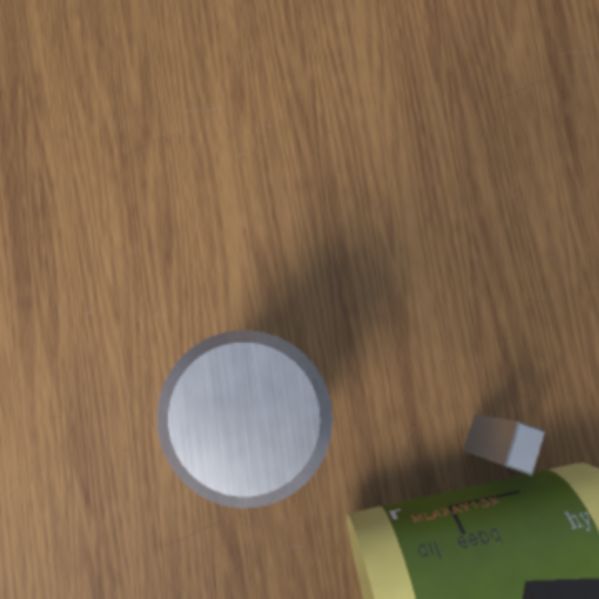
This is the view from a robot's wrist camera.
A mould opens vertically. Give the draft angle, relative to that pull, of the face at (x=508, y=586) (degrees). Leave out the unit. 83
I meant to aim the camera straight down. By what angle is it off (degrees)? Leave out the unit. 7
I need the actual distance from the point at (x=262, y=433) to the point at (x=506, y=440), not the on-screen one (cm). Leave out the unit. 13
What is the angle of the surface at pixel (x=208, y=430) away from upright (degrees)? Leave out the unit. 90
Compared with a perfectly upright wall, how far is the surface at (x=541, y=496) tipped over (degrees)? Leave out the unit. 31
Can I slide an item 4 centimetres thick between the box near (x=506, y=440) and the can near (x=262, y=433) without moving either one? Yes
